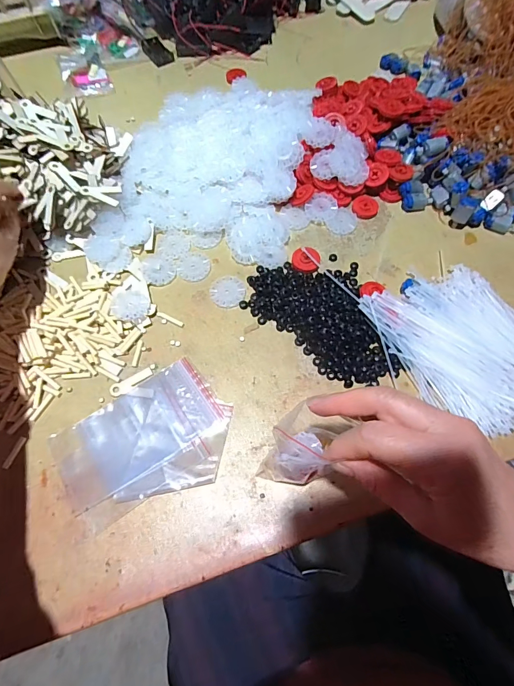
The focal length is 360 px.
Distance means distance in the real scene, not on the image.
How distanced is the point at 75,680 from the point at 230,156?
3.669 feet

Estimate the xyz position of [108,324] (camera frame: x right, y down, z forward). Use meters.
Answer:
(-0.159, -0.020, 0.383)

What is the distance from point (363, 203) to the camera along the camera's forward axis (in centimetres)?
45.0

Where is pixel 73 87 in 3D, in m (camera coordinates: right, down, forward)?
(-0.282, -0.392, 0.548)

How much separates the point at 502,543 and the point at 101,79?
0.734 m

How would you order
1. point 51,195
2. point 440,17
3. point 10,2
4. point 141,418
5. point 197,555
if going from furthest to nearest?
point 440,17 > point 10,2 > point 51,195 > point 141,418 > point 197,555

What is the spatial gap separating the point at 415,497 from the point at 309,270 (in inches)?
10.65

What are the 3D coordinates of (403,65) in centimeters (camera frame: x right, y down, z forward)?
(23.0, -43.4, 55.9)

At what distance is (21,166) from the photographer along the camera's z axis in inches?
16.36

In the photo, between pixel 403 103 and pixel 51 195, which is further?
pixel 403 103

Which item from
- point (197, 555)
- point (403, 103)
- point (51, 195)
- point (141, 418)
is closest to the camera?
point (197, 555)

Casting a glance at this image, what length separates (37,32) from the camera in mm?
581

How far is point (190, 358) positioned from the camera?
1.240 feet

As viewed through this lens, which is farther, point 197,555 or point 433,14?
point 433,14

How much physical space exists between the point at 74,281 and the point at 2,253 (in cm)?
8.1

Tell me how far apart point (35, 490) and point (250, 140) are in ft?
1.450

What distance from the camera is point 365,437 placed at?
20.9 centimetres

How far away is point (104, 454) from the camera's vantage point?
1.114ft

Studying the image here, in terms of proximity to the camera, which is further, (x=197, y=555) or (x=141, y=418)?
(x=141, y=418)

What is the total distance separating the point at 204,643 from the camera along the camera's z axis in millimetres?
357

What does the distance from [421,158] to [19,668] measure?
1.283 meters

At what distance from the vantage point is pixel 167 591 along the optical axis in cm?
29.1

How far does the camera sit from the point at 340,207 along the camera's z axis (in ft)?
1.486
